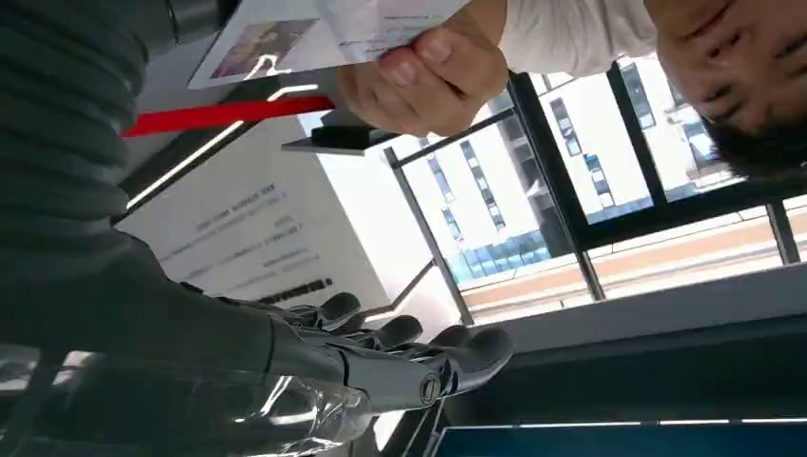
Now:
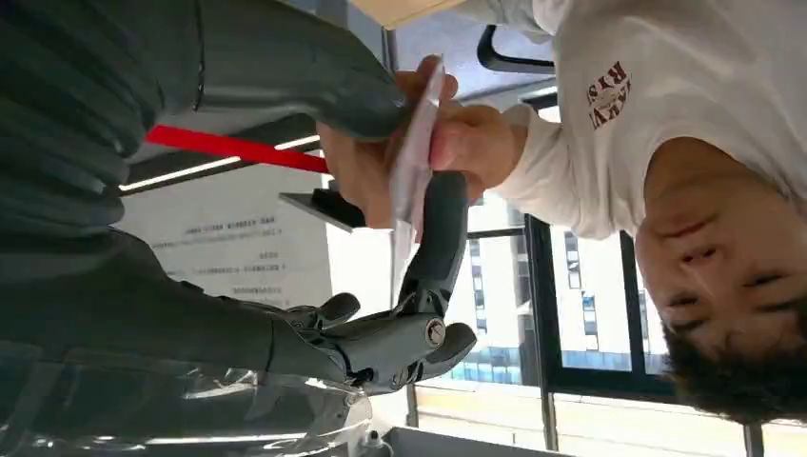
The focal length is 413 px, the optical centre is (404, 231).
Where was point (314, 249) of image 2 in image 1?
[322, 201]
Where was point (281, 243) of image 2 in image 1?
[290, 205]
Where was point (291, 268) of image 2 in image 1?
[309, 225]
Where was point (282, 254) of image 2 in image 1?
[294, 215]
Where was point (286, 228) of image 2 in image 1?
[289, 189]
